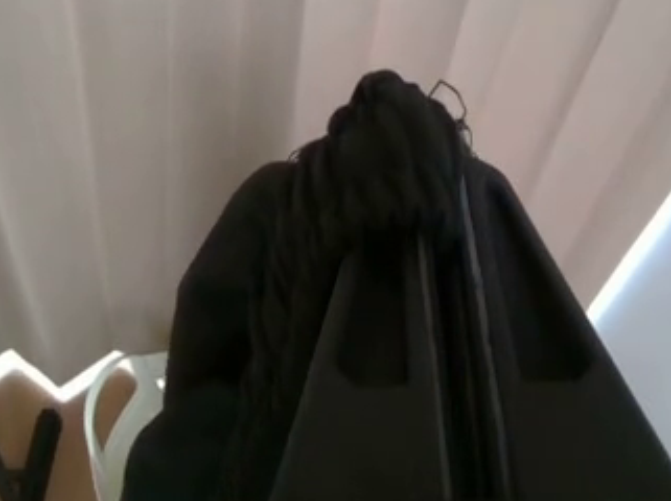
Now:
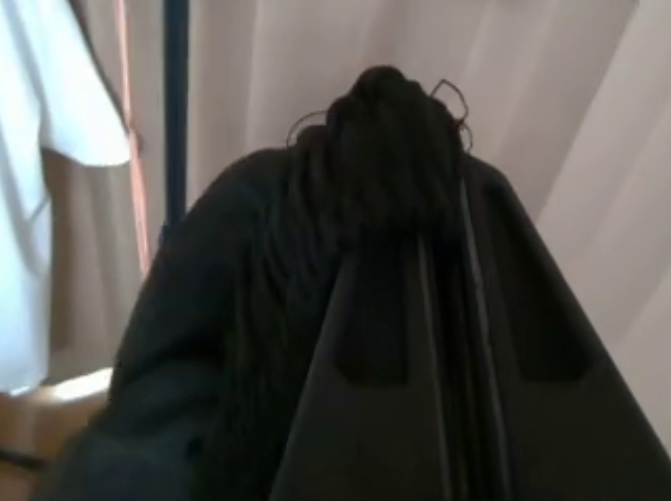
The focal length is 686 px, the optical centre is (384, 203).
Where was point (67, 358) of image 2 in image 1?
out of view
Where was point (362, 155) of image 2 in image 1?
on the gripper
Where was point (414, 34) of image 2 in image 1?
out of view
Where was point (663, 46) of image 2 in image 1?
out of view
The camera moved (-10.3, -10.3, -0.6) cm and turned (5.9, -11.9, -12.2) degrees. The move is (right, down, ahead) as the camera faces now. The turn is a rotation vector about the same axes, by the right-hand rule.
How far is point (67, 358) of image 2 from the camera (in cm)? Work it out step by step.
Match in image 1: out of view, so can't triangulate
Estimated depth ≈ 133.1 cm
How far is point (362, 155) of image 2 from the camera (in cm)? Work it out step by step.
Match in image 1: it moves with the camera, so can't triangulate
Estimated depth ≈ 11.6 cm
